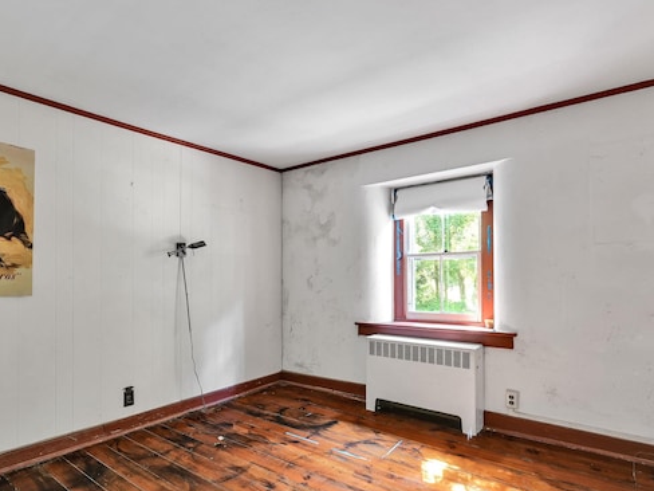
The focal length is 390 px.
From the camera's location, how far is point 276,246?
4478 mm

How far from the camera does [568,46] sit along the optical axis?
223 cm

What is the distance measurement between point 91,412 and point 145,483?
35.5 inches

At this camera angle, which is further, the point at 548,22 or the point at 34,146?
the point at 34,146

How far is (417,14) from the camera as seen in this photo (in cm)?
192

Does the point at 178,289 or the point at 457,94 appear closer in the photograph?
the point at 457,94

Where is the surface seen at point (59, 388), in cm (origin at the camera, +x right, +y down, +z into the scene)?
(-187, 100, 259)

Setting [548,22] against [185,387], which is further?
[185,387]

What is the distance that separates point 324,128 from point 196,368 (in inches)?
95.2

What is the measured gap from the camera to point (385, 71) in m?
2.43

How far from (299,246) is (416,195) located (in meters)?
1.39

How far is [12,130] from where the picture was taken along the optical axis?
2507 millimetres

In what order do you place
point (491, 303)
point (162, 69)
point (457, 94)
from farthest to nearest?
point (491, 303) > point (457, 94) > point (162, 69)

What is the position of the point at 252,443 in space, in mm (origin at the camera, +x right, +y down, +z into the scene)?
(-544, 1443, 2737)

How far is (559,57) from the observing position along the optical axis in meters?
2.34

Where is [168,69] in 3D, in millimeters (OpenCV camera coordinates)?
(-943, -1036, 2334)

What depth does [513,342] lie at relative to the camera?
3030 mm

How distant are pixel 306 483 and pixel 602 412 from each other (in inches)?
81.2

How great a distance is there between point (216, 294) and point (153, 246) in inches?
31.0

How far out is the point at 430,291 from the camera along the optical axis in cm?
379

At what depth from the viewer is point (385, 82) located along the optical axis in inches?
101

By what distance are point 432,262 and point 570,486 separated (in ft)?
6.67

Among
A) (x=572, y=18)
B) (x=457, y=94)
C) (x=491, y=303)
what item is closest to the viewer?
(x=572, y=18)
